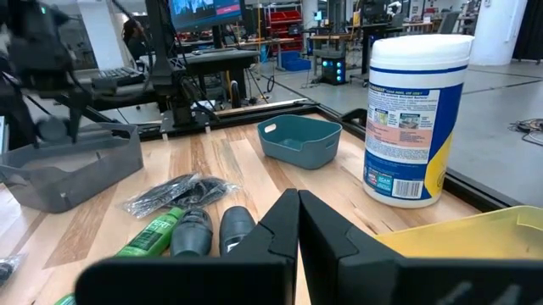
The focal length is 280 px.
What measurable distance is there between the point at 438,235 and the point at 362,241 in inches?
8.77

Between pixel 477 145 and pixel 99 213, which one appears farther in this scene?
pixel 477 145

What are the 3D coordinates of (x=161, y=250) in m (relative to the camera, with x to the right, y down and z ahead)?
(-0.128, 0.112, 0.322)

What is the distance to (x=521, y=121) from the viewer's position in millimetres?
2882

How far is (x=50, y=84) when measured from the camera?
388 millimetres

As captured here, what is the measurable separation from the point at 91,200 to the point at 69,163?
148 millimetres

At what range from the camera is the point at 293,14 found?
17.347ft

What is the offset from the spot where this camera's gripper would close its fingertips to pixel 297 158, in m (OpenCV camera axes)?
(0.036, -0.011, 0.380)

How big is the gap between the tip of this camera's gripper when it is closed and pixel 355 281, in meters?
0.06

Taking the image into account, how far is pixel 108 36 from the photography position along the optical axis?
386.6cm

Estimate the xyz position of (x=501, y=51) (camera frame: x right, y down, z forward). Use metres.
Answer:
(4.481, -2.012, 5.310)

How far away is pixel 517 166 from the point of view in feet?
6.87

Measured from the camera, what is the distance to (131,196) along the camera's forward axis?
45.7 centimetres

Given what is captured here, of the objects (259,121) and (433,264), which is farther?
(259,121)

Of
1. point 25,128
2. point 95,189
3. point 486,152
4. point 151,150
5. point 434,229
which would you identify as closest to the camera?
point 434,229

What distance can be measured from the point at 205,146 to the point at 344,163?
0.31 m

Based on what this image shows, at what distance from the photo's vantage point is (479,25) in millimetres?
5287

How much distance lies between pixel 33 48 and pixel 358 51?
19.593ft

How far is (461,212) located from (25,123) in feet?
1.96

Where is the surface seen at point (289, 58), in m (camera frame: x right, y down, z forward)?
(0.385, -1.992, 5.726)

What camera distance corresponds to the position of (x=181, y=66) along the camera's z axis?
2.123ft

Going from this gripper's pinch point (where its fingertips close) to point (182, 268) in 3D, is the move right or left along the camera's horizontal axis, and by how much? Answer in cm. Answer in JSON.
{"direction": "left", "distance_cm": 2.2}

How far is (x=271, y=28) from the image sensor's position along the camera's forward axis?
207.45 inches

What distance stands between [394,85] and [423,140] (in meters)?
0.07

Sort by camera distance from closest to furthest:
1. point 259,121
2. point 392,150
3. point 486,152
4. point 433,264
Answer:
1. point 433,264
2. point 392,150
3. point 259,121
4. point 486,152

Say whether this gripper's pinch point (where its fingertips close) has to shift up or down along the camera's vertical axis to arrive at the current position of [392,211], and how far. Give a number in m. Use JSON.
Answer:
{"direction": "down", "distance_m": 0.058}

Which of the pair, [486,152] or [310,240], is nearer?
[310,240]
